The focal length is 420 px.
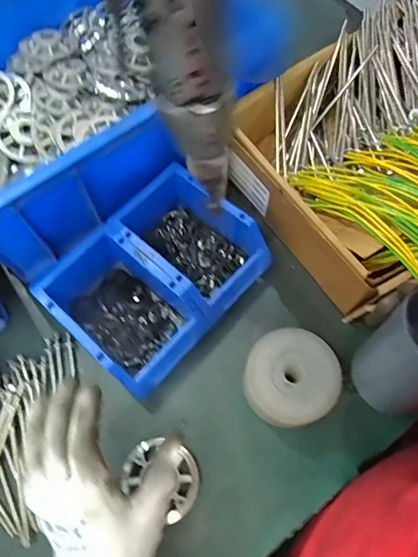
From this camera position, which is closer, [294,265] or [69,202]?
[69,202]

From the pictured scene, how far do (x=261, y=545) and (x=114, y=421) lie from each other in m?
0.186

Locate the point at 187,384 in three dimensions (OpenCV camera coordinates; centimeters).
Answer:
(-2.3, 11.5, 45.9)

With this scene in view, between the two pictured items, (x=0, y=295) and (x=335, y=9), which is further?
(x=335, y=9)

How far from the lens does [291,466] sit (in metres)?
0.424

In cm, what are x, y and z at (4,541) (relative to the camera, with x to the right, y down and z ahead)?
(-20.0, 25.6, 41.3)

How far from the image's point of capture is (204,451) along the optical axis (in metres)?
0.431

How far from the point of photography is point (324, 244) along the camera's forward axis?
0.424 metres

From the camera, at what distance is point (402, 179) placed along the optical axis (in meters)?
0.438

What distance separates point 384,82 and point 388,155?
0.113m

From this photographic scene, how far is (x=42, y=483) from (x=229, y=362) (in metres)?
0.225

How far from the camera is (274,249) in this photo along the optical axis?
527mm

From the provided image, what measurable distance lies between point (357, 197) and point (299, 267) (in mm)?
104

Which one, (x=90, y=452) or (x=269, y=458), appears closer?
(x=90, y=452)

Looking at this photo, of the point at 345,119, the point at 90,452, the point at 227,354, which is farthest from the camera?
the point at 345,119

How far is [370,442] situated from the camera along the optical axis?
425 millimetres

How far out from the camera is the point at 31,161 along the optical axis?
20.14 inches

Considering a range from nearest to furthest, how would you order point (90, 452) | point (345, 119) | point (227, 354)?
1. point (90, 452)
2. point (227, 354)
3. point (345, 119)

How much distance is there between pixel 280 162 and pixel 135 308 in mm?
241

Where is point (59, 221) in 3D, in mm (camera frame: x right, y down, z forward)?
(-168, -64, 476)

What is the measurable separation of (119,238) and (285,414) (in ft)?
0.791

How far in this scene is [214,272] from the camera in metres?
0.500

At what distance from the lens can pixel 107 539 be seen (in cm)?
28.7
